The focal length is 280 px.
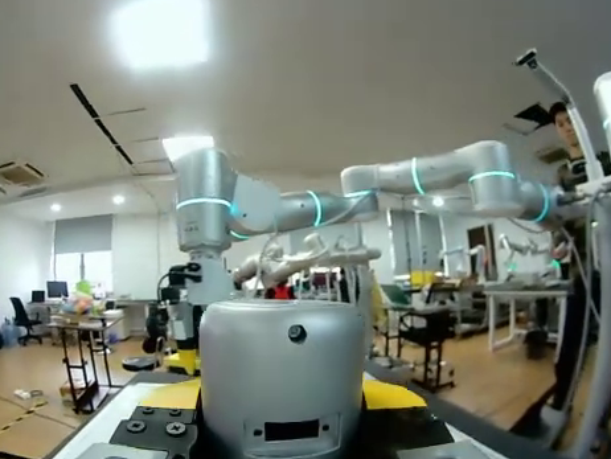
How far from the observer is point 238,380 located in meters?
0.063

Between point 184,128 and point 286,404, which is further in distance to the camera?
point 184,128

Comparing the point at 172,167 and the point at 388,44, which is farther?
the point at 172,167

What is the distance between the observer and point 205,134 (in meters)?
2.878

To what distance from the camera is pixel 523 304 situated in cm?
327.3

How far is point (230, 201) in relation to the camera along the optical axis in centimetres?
49.2

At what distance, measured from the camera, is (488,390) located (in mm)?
1663

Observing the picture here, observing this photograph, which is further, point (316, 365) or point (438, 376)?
point (438, 376)

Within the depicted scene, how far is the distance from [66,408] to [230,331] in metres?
2.644

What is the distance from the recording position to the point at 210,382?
6.7 centimetres

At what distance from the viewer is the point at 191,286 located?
41.4cm

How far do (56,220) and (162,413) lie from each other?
5.996 metres

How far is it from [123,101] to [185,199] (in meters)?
2.340

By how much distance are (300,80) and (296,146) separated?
129.4 cm

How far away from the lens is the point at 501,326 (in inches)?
139.80

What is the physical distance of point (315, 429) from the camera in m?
0.062

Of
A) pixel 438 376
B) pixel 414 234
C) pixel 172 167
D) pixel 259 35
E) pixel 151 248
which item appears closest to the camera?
pixel 259 35

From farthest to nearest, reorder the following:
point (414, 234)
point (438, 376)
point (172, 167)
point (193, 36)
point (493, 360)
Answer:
point (414, 234) > point (172, 167) > point (493, 360) > point (438, 376) > point (193, 36)

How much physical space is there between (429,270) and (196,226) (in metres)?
4.952

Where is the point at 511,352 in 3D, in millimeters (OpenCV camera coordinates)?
(2457, 1330, 2390)

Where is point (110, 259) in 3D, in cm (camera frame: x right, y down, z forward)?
(-337.2, 43.8, 399.1)

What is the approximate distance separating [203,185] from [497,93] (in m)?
3.019

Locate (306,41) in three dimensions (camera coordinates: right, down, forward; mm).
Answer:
(30, -1390, 1725)
